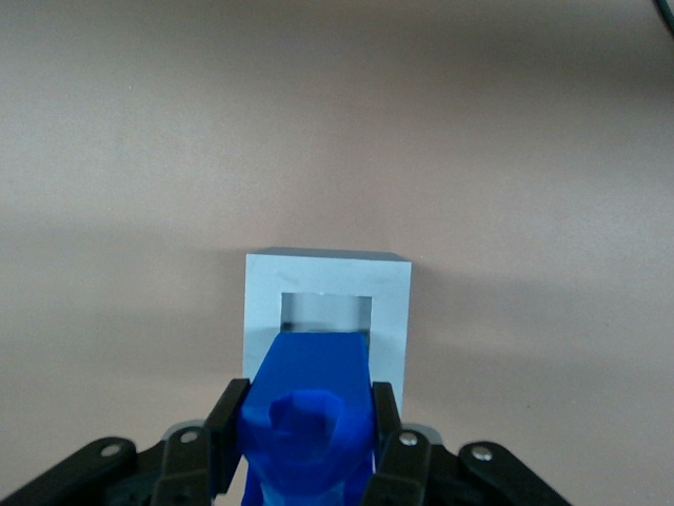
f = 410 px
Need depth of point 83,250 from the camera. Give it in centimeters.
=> The camera is 29.4 centimeters from point 83,250.
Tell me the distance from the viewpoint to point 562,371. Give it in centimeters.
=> Around 30.9 centimeters.
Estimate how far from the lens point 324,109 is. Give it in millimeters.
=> Around 291 millimeters.
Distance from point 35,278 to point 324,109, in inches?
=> 9.7 inches or so.
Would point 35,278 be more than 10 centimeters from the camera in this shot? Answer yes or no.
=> Yes
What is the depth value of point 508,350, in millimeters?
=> Maybe 307 millimeters.
